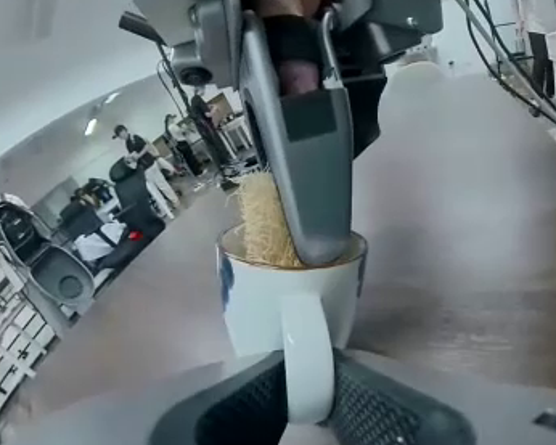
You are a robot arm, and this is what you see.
Ranking the point at (362,93) and the point at (468,172) by distance from the camera, which comes out farther? Reply in plain English. Answer: Of the two, the point at (362,93) and the point at (468,172), the farther is the point at (468,172).
How far does the point at (349,37) lie from the point of view of this shot in centimeters? Round it. Reply in plain English. Answer: The distance between the camera and the point at (349,37) comes out to 11 centimetres.
From the camera's point of view, which is nearer: the point at (518,217) or the point at (490,190)? Reply in plain English. Answer: Between the point at (490,190) and the point at (518,217), the nearer to the camera turns out to be the point at (518,217).
For this image, determine the depth of the point at (510,185). In centimeters, please. Round it. Reply in plain English. Answer: The point at (510,185) appears at a camera distance of 19 centimetres.
